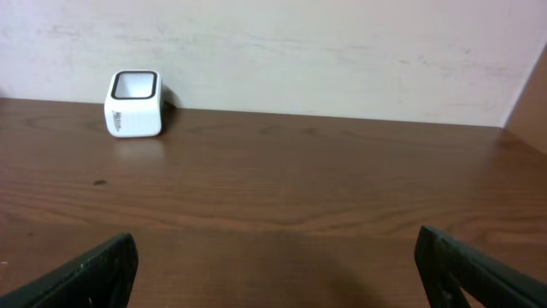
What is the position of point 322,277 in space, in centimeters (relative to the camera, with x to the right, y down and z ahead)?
(5.1, 12.4, 27.4)

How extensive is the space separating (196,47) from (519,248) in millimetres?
579

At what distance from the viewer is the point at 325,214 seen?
1.158 ft

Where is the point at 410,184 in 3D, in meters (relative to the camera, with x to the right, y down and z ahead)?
(0.213, 0.048, 0.422)

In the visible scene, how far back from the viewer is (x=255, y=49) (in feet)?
1.756

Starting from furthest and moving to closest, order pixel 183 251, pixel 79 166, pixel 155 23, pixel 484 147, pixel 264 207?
1. pixel 484 147
2. pixel 155 23
3. pixel 79 166
4. pixel 264 207
5. pixel 183 251

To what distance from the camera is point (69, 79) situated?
0.565 m

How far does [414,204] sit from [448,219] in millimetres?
42

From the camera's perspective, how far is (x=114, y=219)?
0.320m

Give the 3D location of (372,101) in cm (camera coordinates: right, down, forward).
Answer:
(21.7, -11.0, 59.4)

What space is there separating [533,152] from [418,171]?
289mm

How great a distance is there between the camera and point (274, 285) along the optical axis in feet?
0.866

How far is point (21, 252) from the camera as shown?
0.275 m

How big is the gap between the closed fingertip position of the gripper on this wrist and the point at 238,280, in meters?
0.195

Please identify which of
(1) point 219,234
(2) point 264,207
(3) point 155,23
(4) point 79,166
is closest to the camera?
(1) point 219,234

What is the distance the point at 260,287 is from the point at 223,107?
1.361ft

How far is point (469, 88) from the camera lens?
581 mm

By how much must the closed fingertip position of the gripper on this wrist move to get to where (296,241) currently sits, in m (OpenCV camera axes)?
(0.028, 0.065, 0.216)

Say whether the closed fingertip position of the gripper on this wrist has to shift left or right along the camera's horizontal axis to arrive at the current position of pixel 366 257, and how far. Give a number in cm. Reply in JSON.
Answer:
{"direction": "right", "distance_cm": 10.3}

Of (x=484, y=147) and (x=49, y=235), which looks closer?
(x=49, y=235)

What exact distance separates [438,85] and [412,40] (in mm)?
118

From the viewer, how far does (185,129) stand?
1.708ft

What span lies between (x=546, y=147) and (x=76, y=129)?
0.890m

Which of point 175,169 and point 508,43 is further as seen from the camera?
point 508,43

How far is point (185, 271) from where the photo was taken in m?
0.269

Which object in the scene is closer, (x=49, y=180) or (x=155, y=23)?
(x=49, y=180)

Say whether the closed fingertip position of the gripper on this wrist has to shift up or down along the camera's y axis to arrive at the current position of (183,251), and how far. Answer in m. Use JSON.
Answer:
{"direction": "down", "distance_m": 0.068}
